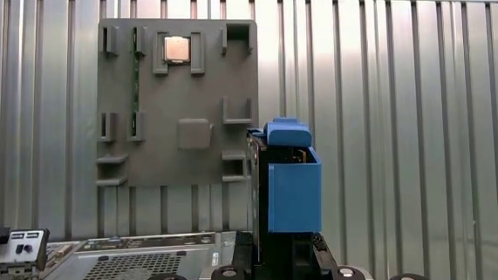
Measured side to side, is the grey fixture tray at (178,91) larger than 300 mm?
No
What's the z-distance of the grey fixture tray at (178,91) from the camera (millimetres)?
I'd say 448 mm.
